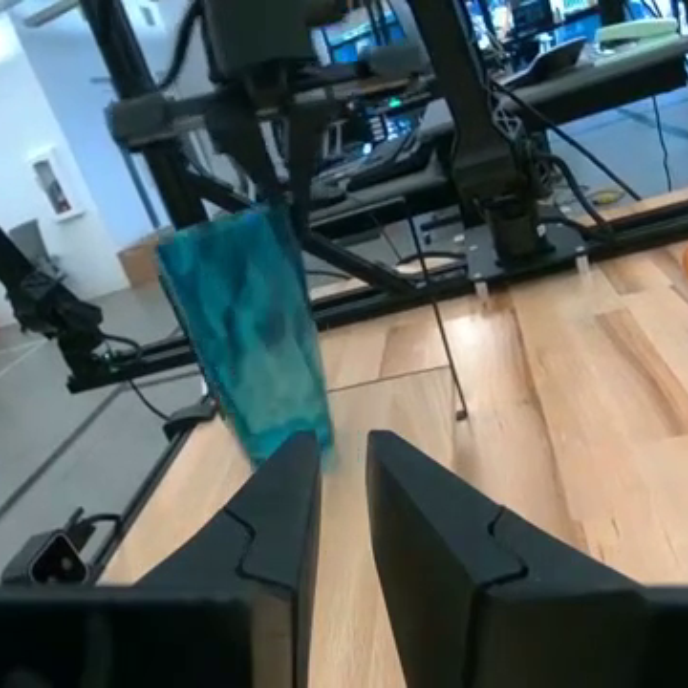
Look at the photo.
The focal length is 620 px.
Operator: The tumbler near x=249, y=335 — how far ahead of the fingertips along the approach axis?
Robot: 9.9 inches
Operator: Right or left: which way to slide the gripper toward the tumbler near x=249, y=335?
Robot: left
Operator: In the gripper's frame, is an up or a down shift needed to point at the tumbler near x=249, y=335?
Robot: down
